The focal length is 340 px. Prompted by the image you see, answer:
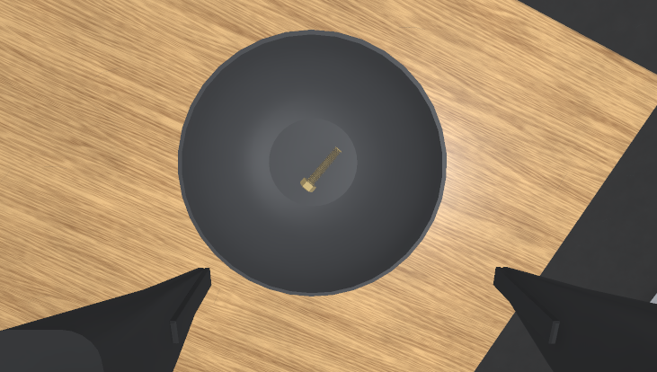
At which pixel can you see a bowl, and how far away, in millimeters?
(288, 137), 307 millimeters

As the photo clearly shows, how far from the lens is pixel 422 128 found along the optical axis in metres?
0.267

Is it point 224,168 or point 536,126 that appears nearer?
point 224,168

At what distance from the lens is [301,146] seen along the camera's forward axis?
12.17 inches

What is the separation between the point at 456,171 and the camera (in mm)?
321

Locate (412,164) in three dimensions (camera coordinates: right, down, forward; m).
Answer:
(0.069, -0.017, 0.287)

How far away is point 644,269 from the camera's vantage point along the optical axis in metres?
1.316

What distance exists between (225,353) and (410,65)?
13.33 inches

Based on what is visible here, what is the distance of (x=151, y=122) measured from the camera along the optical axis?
30.6 cm

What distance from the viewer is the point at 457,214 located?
1.081 ft

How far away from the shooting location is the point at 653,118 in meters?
1.203

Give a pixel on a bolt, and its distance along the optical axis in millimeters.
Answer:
[319,171], 305 millimeters

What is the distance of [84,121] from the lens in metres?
0.304

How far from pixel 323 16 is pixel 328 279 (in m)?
0.220

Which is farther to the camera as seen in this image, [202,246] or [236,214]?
[202,246]

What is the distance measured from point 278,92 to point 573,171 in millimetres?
275

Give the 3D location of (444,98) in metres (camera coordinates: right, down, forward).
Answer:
(0.101, -0.076, 0.307)

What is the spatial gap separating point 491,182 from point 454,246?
69mm
